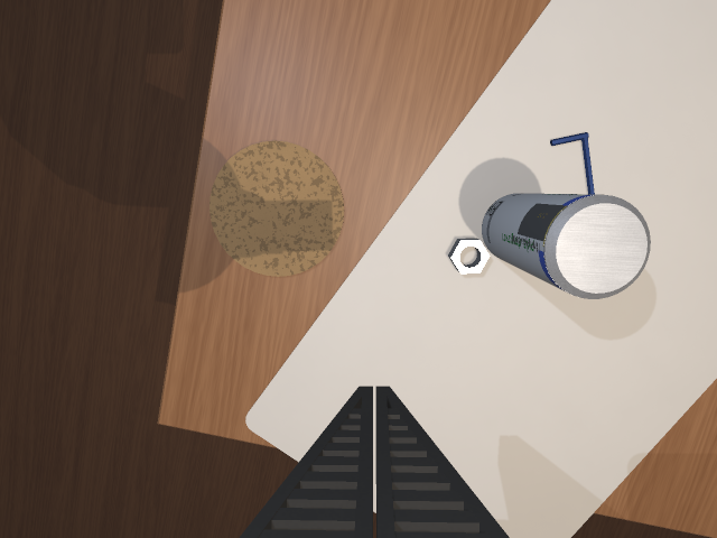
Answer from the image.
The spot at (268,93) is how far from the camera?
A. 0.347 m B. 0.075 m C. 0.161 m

A

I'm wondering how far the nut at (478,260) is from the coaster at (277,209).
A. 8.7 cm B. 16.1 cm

B

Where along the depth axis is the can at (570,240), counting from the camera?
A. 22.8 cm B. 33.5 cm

A

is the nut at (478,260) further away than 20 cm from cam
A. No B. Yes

B

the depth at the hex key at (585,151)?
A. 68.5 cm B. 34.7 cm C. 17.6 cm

B

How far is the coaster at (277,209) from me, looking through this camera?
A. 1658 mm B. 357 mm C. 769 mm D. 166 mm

B

